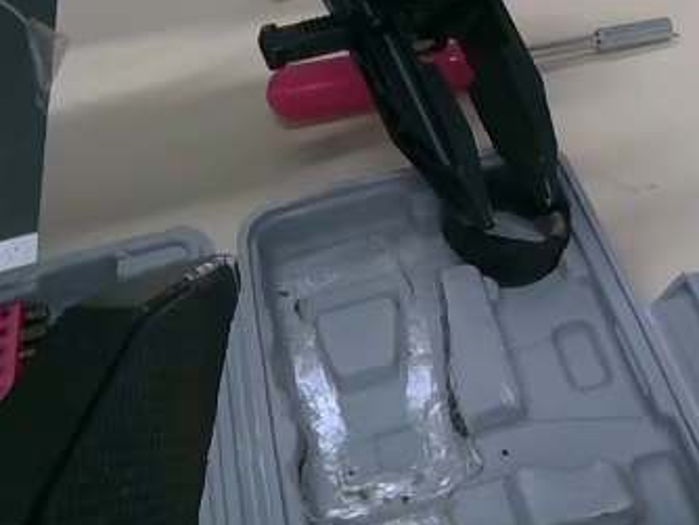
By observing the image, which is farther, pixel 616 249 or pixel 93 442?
pixel 616 249

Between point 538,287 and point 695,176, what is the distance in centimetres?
8.8

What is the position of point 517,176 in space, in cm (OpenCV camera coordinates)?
(6.1, -3.1, 29.0)

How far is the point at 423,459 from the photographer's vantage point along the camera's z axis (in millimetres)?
262

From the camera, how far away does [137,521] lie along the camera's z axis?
7.4cm

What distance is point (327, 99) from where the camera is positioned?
345 millimetres

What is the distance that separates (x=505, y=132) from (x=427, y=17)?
1.95 inches

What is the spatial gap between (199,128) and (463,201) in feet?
0.49

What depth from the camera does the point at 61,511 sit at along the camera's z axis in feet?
0.20

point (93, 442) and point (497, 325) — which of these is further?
point (497, 325)

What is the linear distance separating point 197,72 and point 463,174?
180mm

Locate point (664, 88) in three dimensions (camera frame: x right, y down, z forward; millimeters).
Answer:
(140, -77, 349)

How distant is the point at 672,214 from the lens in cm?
30.8

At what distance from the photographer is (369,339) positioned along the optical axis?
0.949ft

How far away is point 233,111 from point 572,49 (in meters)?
0.16

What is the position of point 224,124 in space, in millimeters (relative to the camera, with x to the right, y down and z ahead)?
(-55, -62, 372)

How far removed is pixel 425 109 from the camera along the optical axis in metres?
0.27

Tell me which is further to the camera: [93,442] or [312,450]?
[312,450]

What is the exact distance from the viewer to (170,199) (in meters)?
0.35

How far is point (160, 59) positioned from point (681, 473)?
0.30 metres

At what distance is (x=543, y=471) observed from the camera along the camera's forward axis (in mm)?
251
